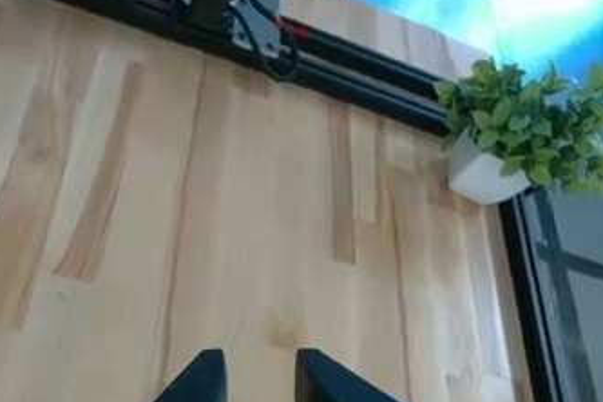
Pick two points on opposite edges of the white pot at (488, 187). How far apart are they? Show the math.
Actual size ≈ 7.5 cm
Edge pixels: (448, 155), (510, 196)
Size in pixels = √((510 - 448)² + (196 - 155)²) = 74 px
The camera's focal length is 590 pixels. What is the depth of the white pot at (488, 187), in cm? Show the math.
Depth = focal length × actual size / size in pixels = 590 × 7.5 / 74 = 59.8 cm
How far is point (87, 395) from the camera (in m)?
0.398
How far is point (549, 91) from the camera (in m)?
0.529
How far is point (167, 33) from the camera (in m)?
0.574
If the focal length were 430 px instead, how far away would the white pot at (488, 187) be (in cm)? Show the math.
Depth = focal length × actual size / size in pixels = 430 × 7.5 / 74 = 43.6 cm
